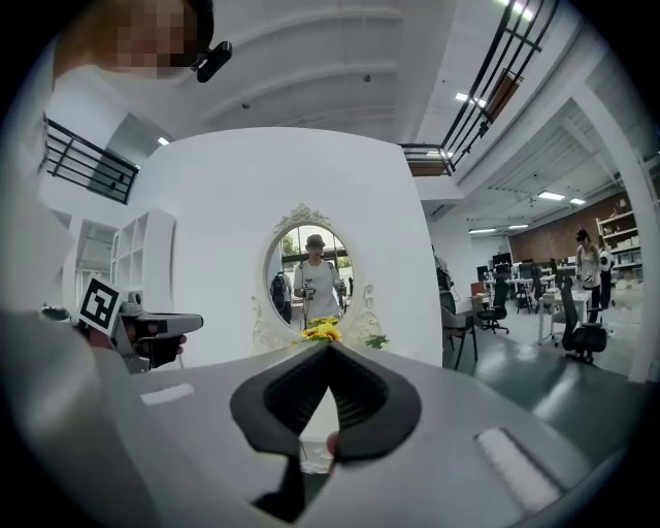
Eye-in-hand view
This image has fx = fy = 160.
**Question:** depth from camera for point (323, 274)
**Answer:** I'd say 77.2 centimeters.

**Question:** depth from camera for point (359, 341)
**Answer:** I'd say 69.0 centimeters.

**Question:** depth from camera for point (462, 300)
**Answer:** I'd say 315.1 centimeters.

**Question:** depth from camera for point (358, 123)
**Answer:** I'd say 370.1 centimeters.

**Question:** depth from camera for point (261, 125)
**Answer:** I'd say 341.6 centimeters.

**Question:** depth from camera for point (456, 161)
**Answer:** I'd say 224.6 centimeters.

